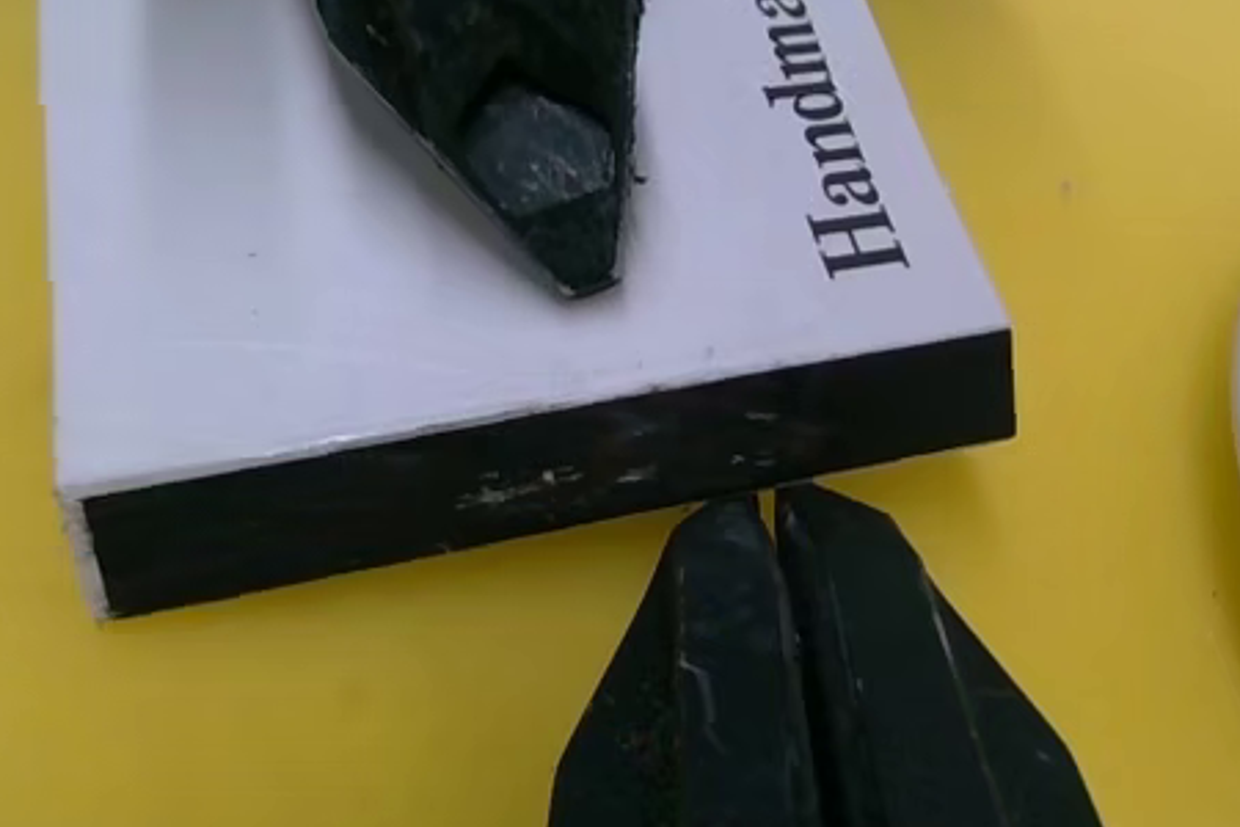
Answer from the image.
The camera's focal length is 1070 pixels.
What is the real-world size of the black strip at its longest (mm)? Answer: 84 millimetres
